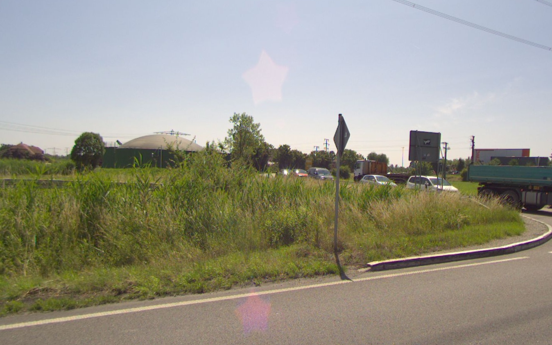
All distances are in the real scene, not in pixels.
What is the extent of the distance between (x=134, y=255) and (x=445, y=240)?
678 centimetres

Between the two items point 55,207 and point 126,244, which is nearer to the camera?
point 126,244

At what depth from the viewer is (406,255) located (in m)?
7.84

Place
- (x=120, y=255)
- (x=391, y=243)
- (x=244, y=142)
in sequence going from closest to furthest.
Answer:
(x=120, y=255)
(x=391, y=243)
(x=244, y=142)

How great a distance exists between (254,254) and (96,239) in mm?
2977

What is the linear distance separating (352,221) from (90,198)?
6914 millimetres

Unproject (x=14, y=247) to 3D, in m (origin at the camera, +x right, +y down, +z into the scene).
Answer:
(-4.45, 1.23, 6.81)

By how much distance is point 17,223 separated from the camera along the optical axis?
7250mm

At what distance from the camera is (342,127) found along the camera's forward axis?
26.3ft

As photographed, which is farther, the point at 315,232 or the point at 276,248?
the point at 315,232

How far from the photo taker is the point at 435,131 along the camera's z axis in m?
22.9

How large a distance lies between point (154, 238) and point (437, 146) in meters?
19.2

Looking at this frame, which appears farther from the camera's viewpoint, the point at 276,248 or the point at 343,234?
the point at 343,234

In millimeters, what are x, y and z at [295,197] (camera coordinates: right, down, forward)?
(550, 684, 11462)

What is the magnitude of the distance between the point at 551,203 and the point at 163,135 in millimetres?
19402

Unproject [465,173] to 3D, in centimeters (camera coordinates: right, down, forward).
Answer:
(1170, 8, 2490)

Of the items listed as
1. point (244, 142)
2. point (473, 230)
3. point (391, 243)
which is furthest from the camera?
point (244, 142)

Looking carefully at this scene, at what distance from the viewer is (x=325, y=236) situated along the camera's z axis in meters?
8.20

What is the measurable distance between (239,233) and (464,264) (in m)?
4.53

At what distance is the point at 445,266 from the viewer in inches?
295

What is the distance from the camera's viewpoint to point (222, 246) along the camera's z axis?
320 inches

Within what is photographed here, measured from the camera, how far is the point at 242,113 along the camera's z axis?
70330mm

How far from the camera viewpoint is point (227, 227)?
28.7 feet
